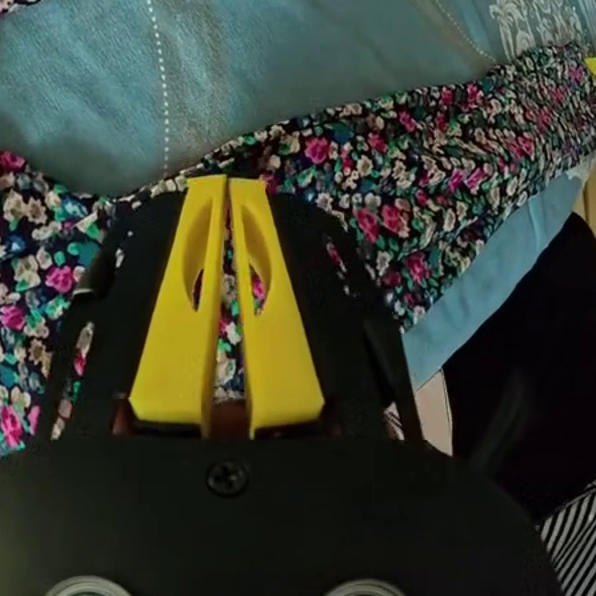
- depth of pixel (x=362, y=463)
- 60 mm.
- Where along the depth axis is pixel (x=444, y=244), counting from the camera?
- 279 mm.
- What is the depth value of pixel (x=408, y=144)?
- 240 mm.
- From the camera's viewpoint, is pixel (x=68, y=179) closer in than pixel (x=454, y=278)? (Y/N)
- Y.
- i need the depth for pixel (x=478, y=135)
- 267 mm.
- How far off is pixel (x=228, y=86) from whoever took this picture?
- 180 mm.
